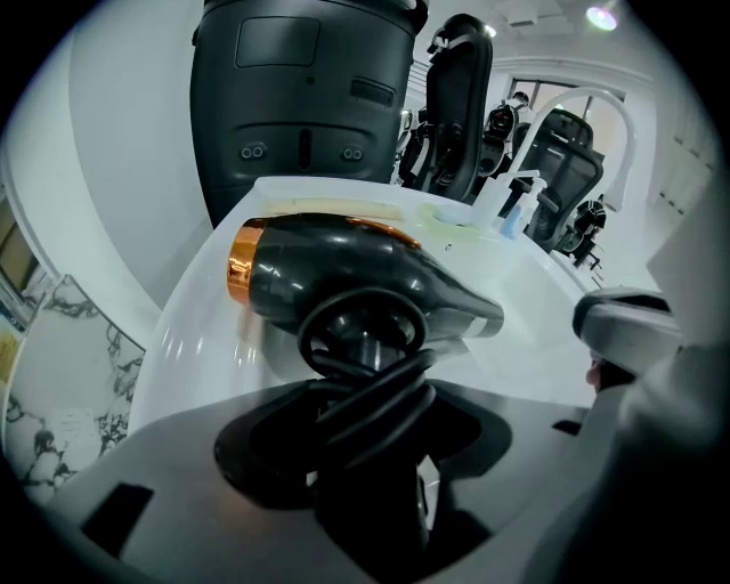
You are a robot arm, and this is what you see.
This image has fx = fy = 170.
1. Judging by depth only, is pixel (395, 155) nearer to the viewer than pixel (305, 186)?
nope
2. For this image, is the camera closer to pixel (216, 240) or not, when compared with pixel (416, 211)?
yep
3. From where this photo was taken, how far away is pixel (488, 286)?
0.431m
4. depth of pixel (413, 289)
0.099m
